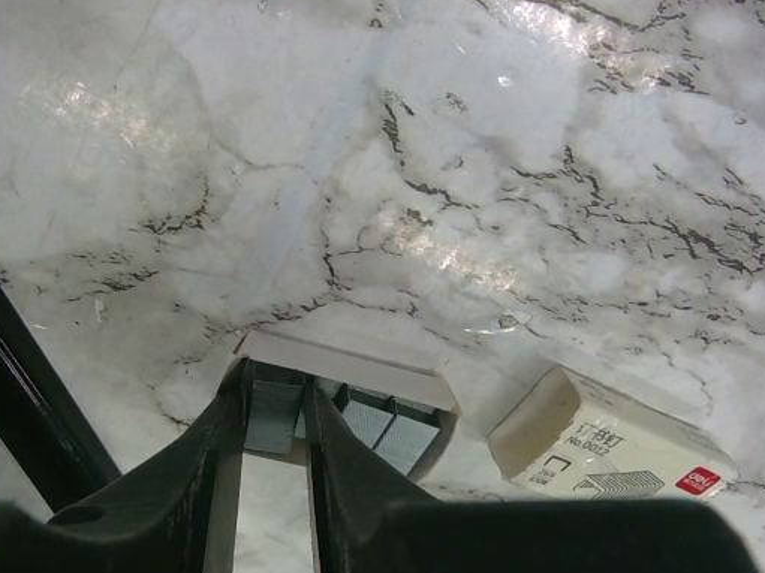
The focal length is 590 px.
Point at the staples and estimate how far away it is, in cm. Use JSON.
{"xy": [270, 416], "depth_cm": 14.8}
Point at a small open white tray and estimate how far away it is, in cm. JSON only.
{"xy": [343, 362], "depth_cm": 14.9}
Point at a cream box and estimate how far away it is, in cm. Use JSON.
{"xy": [601, 442], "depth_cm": 14.5}
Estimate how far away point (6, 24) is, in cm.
11.0
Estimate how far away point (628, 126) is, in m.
0.120
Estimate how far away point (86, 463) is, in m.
0.162
